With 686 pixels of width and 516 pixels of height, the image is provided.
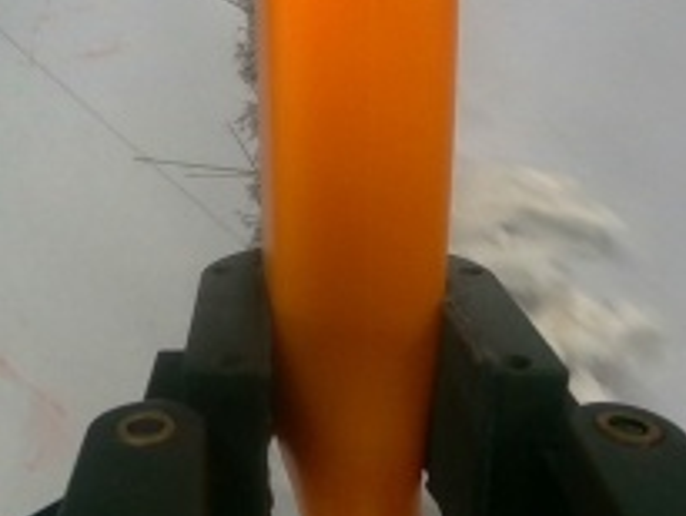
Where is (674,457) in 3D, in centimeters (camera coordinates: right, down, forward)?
(3.0, 1.8, 7.0)

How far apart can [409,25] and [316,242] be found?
2.6 centimetres

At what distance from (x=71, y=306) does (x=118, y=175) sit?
51 millimetres

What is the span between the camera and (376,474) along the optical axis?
0.299ft

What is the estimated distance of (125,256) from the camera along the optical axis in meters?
0.254

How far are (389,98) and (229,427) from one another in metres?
0.040

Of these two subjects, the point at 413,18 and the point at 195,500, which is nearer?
the point at 195,500

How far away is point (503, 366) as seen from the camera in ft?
0.254

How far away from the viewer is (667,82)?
8.56 inches

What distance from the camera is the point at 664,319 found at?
0.202m

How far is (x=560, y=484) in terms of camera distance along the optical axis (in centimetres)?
7.6

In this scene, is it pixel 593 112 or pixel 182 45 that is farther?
pixel 182 45

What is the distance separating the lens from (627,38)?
224 millimetres

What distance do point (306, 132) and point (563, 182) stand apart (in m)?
0.150

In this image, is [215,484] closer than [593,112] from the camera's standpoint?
Yes

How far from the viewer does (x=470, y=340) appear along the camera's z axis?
83 millimetres

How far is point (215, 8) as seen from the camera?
270 millimetres

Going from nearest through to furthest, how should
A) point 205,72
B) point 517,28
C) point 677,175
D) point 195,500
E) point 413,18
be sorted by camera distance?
point 195,500 → point 413,18 → point 677,175 → point 517,28 → point 205,72

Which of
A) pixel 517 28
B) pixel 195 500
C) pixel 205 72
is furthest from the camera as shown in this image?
pixel 205 72

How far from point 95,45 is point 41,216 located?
0.236ft

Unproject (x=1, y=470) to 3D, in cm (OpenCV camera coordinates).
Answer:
(-12.1, 7.5, 24.6)

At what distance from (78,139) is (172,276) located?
2.87 inches

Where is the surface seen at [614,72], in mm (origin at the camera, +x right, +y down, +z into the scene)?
(79, -54, 222)
